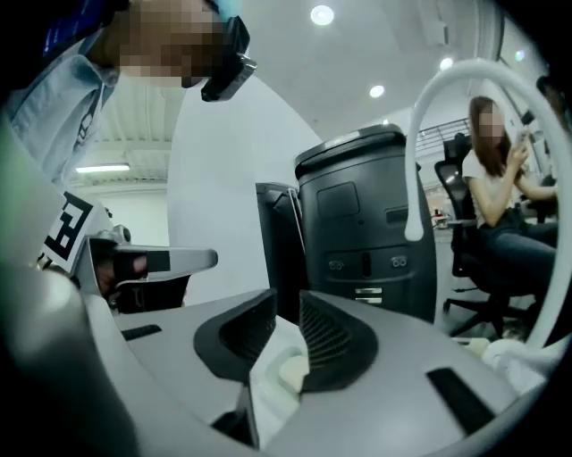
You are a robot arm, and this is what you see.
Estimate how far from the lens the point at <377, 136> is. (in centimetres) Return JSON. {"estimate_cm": 41.9}
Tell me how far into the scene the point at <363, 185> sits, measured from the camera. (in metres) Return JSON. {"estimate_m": 0.485}
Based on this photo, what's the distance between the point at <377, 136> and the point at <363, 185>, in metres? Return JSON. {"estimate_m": 0.213}
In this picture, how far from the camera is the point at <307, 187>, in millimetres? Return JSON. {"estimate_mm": 625}
